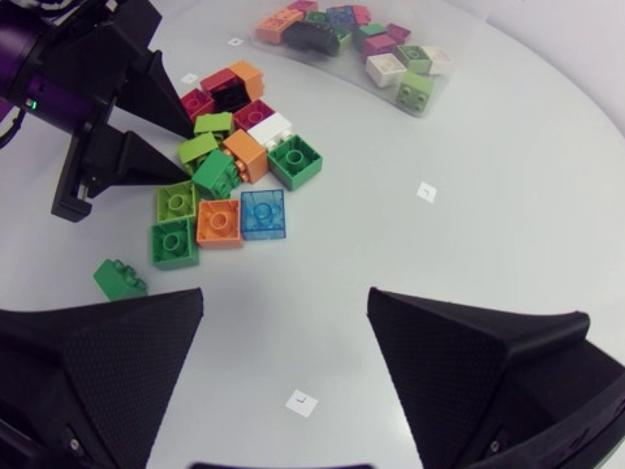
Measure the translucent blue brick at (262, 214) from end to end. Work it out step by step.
Real size ~ 3.6 cm
Endpoints: (261, 190), (264, 238)
Size in the image = sqrt((264 - 261)**2 + (238 - 190)**2) = 48 px
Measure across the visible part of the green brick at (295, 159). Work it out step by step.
Real size ~ 3.7 cm
Endpoints: (276, 176), (311, 147)
Size in the image = sqrt((311 - 276)**2 + (176 - 147)**2) = 45 px
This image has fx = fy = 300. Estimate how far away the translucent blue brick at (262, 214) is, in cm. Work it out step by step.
Distance = focal length * real size / size in the image = 300 * 3.6 / 48 = 22.5 cm
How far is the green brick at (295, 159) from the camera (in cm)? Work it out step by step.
Distance = focal length * real size / size in the image = 300 * 3.7 / 45 = 24.7 cm
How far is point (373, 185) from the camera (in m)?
0.239
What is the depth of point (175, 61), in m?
0.322
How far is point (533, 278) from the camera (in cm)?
19.8
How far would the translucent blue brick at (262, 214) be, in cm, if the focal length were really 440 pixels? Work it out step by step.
Distance = focal length * real size / size in the image = 440 * 3.6 / 48 = 33.0 cm
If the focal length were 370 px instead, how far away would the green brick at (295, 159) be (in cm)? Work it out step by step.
Distance = focal length * real size / size in the image = 370 * 3.7 / 45 = 30.4 cm
